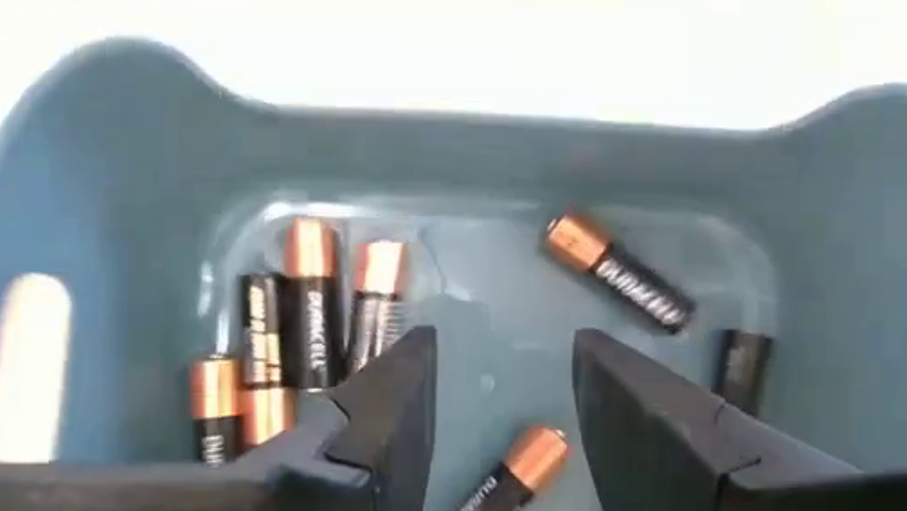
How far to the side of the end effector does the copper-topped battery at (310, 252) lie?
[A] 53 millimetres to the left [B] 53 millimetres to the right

A

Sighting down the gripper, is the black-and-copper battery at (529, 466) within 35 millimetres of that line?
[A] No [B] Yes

A

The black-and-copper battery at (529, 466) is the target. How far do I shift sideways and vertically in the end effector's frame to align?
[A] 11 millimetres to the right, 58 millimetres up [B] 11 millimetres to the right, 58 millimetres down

B

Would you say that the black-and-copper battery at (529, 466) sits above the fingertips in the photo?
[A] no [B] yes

A

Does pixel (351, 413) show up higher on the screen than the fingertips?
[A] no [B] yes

A

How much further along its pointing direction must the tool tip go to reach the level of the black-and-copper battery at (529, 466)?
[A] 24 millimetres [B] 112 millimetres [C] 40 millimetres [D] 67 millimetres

C

